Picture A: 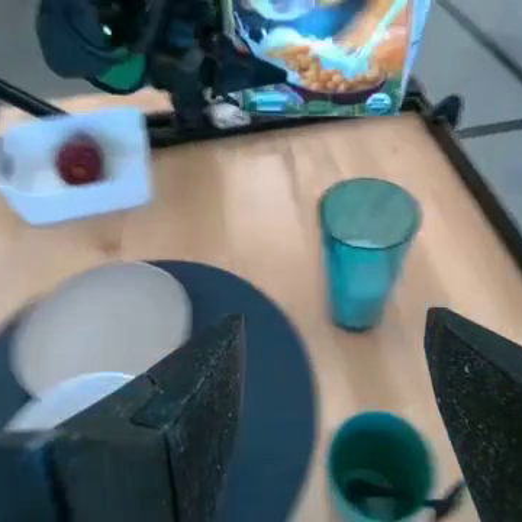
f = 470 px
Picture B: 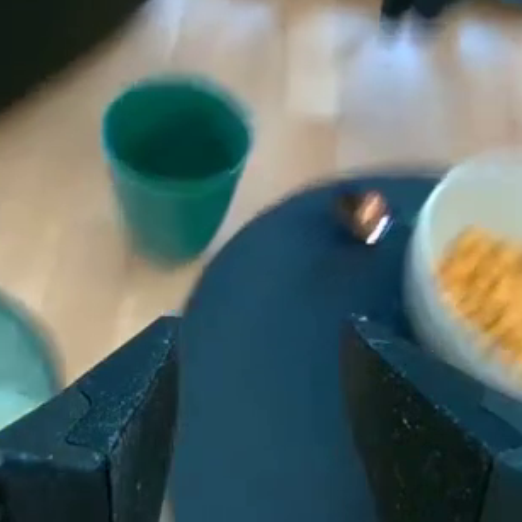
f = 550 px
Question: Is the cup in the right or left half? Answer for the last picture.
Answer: Left

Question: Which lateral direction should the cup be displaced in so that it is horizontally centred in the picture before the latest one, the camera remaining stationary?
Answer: Left

